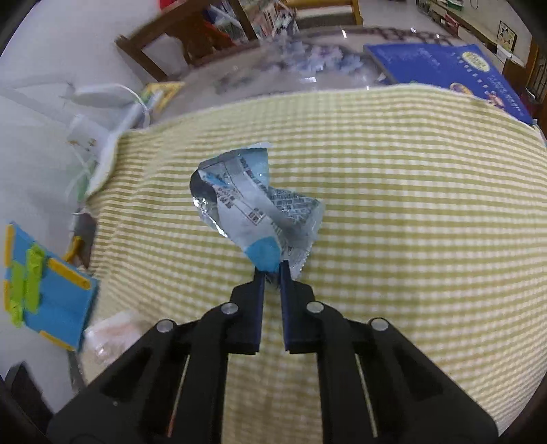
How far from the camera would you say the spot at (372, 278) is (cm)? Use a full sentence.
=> The spot at (372, 278) appears at a camera distance of 13.4 cm.
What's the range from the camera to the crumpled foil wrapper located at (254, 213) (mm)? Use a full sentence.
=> The camera is separated from the crumpled foil wrapper located at (254, 213) by 118 mm.
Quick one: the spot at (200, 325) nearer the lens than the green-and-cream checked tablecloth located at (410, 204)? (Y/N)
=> Y.
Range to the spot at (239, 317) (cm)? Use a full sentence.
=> In this image, the depth of the spot at (239, 317) is roughly 7.8 cm.
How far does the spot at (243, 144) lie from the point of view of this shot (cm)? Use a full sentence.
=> Relative to the camera, the spot at (243, 144) sits at a depth of 22.0 cm.
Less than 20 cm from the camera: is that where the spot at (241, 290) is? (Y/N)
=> Y.
